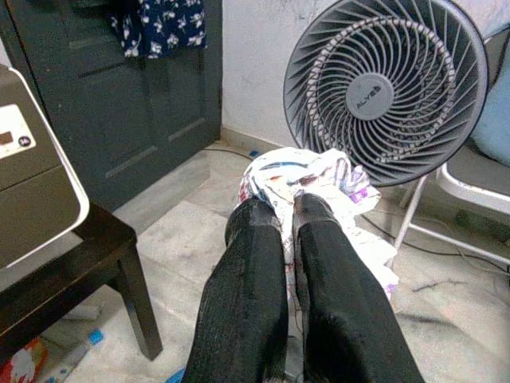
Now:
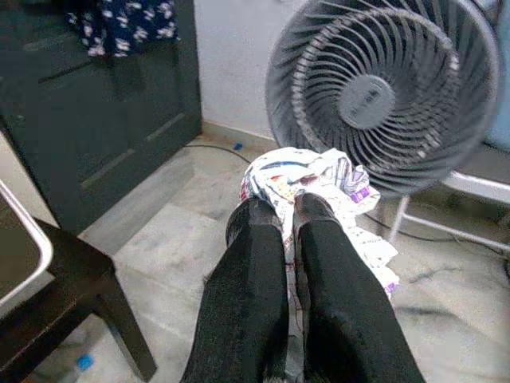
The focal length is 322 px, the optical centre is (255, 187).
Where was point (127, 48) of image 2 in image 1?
[160, 51]
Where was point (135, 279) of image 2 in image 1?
[148, 266]
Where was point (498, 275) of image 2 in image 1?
[502, 292]
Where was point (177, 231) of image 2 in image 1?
[190, 226]
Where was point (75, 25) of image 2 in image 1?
[116, 29]
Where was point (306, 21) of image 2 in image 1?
[322, 26]
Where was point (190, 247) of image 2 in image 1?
[201, 242]
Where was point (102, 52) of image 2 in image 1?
[136, 54]
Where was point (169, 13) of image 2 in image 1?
[199, 22]
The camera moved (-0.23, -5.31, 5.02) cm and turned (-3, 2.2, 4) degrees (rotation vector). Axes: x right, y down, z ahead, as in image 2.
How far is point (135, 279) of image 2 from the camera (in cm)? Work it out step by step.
Same point in image 1: (148, 266)
Lens distortion: small
With the camera's turn undone = (148, 266) rotated by (3, -2.2, -4) degrees = (141, 257)
Disparity in y = 257 - 279 = -22 px
Pixels from centre = 257 - 187 = 70 px
Depth = (focal length * move down - pixels from centre * move ahead) / disparity = (322 * (-5.31) - 70 * 5.02) / (-22) = (-1709.82 - 351.4) / (-22) = -2061.22 / (-22) = 93.7 cm
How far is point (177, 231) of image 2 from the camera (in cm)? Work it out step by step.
Same point in image 1: (190, 226)
Lens distortion: small
With the camera's turn undone = (190, 226) rotated by (3, -2.2, -4) degrees = (180, 214)
Disparity in y = 214 - 231 = -17 px
Pixels from centre = 214 - 187 = 27 px
Depth = (focal length * move down - pixels from centre * move ahead) / disparity = (322 * (-5.31) - 27 * 5.02) / (-17) = (-1709.82 - 135.54) / (-17) = -1845.36 / (-17) = 108.6 cm
